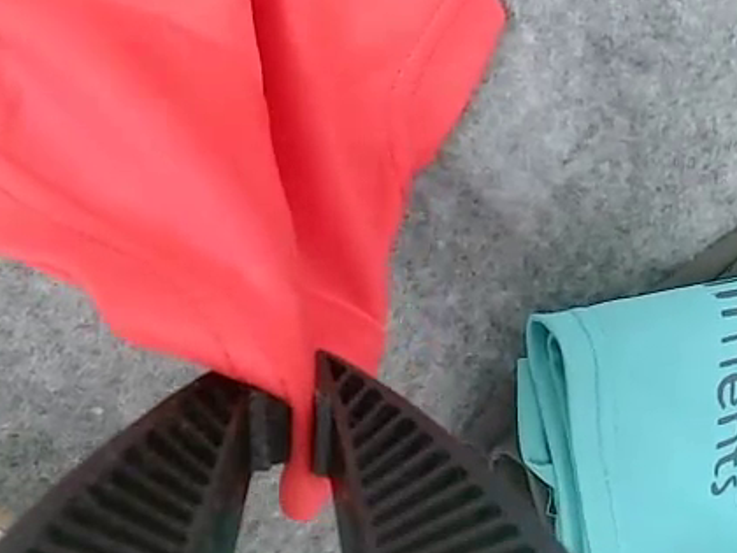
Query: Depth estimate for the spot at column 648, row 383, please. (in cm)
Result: Looks like 25.4 cm.
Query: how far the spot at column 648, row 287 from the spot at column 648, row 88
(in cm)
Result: Approximately 7.2 cm.
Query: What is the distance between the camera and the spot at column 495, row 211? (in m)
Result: Depth: 0.273 m.
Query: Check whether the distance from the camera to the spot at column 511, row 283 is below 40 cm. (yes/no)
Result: yes
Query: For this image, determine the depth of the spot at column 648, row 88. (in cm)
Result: Roughly 27.7 cm from the viewpoint.
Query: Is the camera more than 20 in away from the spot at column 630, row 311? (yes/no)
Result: no
